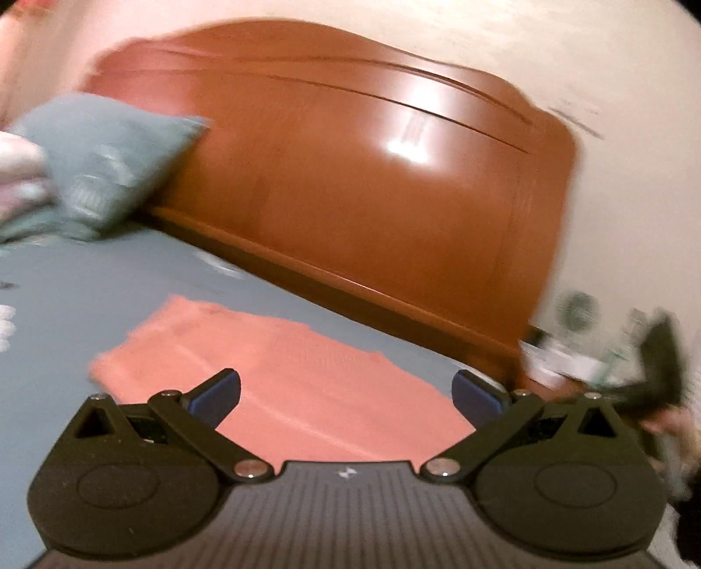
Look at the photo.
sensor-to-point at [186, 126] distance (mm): 652
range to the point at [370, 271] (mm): 640
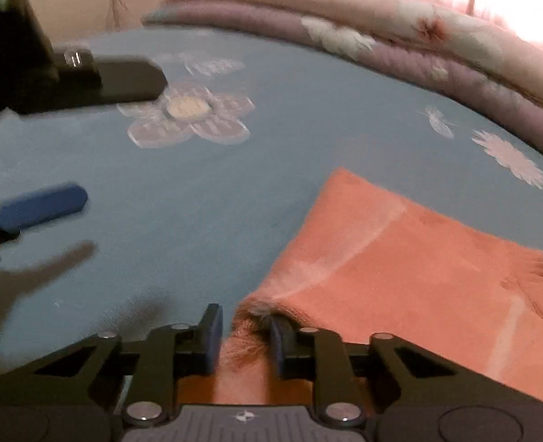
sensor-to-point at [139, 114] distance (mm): 367
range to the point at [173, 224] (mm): 230
